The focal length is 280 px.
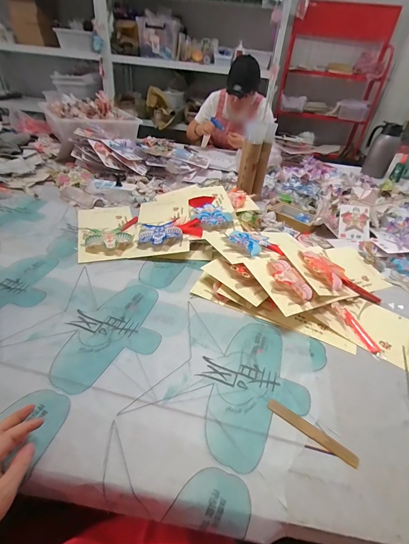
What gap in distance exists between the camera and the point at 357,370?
54.2 cm

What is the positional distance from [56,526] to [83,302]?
392mm

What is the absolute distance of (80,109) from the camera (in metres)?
1.481

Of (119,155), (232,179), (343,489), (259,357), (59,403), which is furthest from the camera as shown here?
(232,179)

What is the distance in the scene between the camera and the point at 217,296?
670mm

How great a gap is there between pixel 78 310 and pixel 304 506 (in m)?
0.527

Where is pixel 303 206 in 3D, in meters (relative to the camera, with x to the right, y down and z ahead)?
(0.408, -0.272, 1.137)

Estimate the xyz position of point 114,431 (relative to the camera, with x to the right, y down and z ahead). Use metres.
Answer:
(-0.136, 0.242, 0.420)

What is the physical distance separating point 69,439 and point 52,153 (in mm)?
1552

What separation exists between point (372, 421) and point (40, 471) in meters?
0.514

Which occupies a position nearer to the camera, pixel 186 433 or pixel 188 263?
pixel 186 433

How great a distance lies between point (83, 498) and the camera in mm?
372

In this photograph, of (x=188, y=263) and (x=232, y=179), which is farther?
(x=232, y=179)

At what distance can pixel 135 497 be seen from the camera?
14.36 inches

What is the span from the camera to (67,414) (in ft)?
1.433

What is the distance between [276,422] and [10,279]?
0.675m

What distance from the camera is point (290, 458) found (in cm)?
40.9

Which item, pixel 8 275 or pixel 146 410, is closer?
pixel 146 410

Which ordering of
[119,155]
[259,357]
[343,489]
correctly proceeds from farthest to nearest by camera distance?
[119,155] → [259,357] → [343,489]

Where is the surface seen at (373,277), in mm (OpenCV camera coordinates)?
(485, 17, 794)

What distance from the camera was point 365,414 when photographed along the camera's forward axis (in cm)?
47.2

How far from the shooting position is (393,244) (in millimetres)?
897

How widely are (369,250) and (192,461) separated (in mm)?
830
